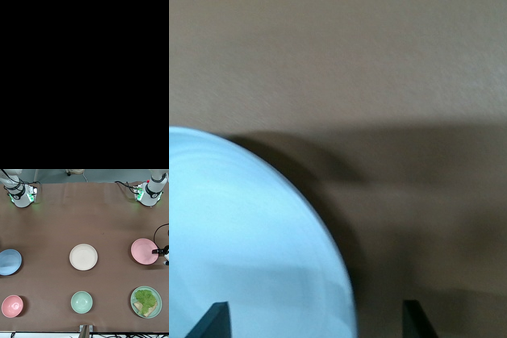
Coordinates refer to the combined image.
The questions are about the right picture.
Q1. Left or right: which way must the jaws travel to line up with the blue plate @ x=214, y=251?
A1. left

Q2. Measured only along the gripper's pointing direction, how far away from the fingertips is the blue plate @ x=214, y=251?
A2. 4 centimetres

